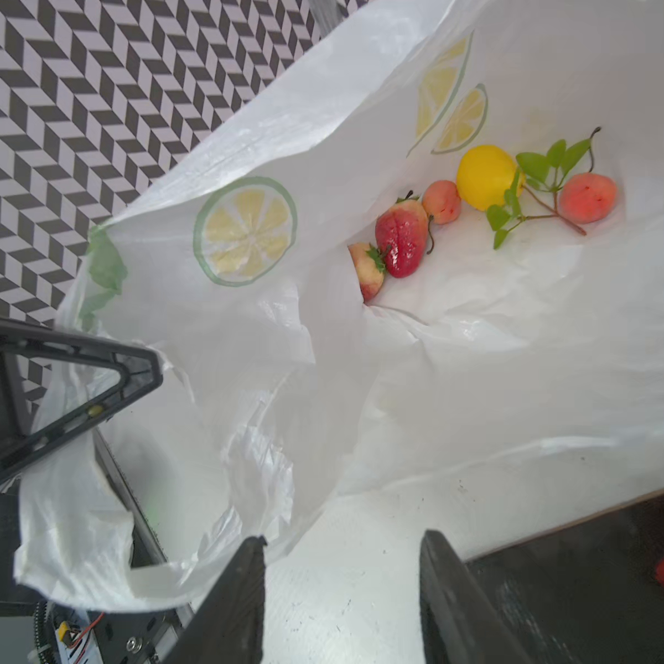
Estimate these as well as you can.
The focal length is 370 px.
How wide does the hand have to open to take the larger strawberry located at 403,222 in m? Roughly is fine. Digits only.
0.05

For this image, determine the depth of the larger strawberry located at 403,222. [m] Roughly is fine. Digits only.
0.35

